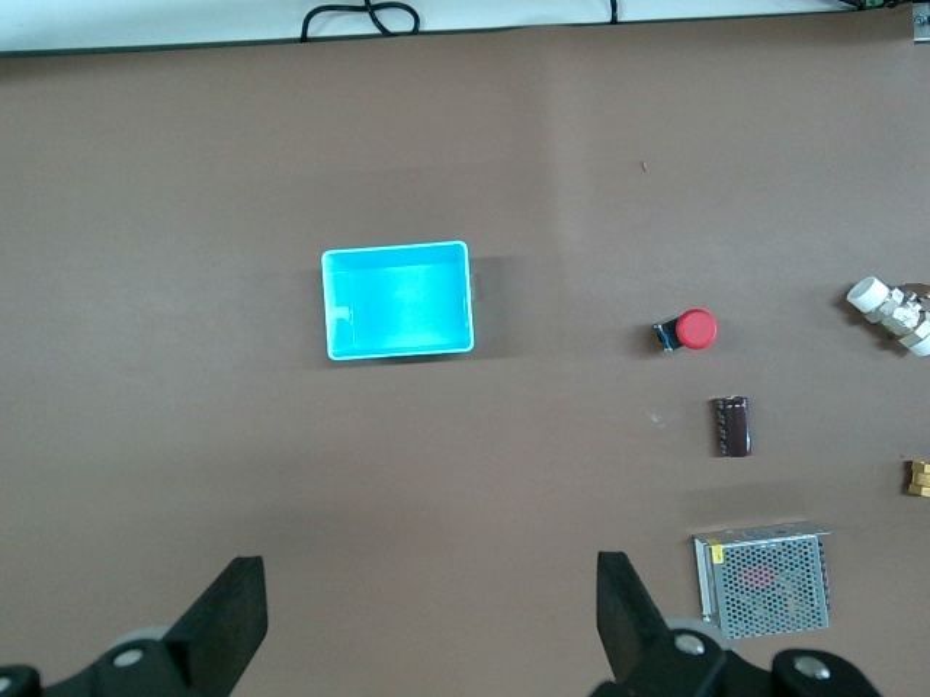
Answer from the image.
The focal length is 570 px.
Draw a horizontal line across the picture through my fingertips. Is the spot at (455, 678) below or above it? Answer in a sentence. The spot at (455, 678) appears below the fingertips in the picture.
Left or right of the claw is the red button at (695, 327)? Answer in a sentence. Aligning the TCP with the red button at (695, 327) requires a shift to the right.
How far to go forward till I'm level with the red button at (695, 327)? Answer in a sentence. The axial distance from the jaws to the red button at (695, 327) is 38 centimeters.
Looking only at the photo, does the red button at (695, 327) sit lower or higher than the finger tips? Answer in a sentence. The red button at (695, 327) is higher in the photo.
